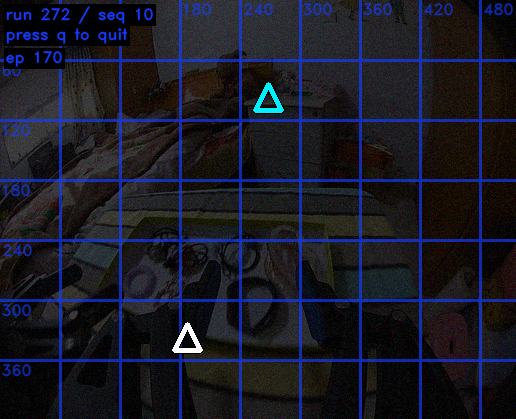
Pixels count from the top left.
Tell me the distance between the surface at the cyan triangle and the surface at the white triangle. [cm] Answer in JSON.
{"value_cm": 111.1}

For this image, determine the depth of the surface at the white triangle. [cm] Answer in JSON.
{"value_cm": 6.2}

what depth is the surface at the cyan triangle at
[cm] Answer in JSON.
{"value_cm": 93.3}

